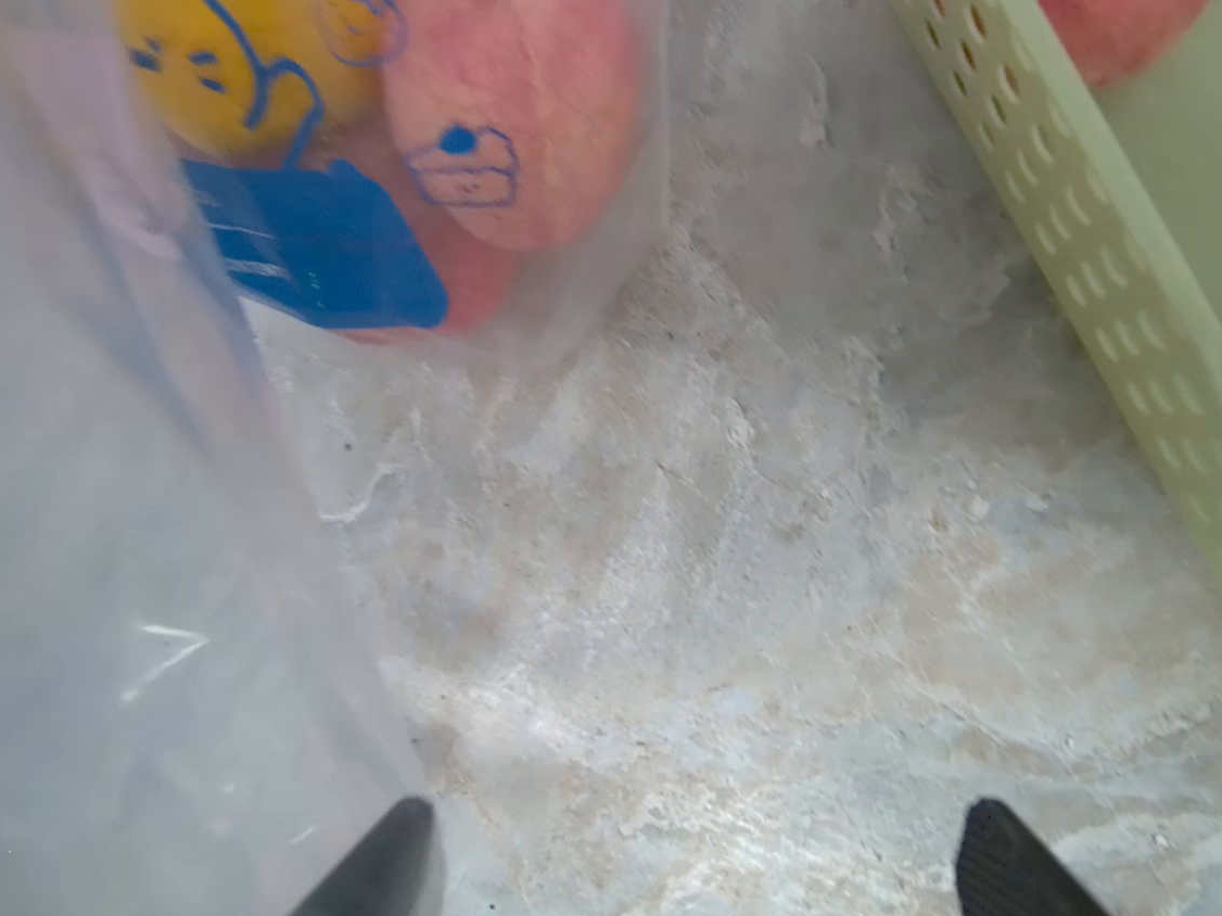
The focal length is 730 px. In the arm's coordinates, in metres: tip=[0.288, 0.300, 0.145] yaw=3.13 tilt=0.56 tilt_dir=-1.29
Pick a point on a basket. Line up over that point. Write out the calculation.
Basket: pixel (1121, 282)
Going straight down, the gripper lands at: (788, 633)
Error right in the picture ≈ 0.077 m
Error up in the picture ≈ 0.085 m
Picture right, in the arm's axes = (cos(yaw), sin(yaw)) = (cos(3.13), sin(3.13)) = (-1.000, 0.012)
Picture up, in the arm's axes = (-sin(yaw), cos(yaw)) = (-0.012, -1.000)
Move = error right * picture right + error up * picture up = 0.077 * (-1.000, 0.012) + 0.085 * (-0.012, -1.000) = (-0.078, -0.084) m
Target = tip + move = (0.288, 0.300) + (-0.078, -0.084) = (0.210, 0.216) m
Length of the move = sqrt((-0.078)^2 + (-0.084)^2) = 0.115 m
Already lined up (within 0.02 m)? 0.115 >= 0.02, so no
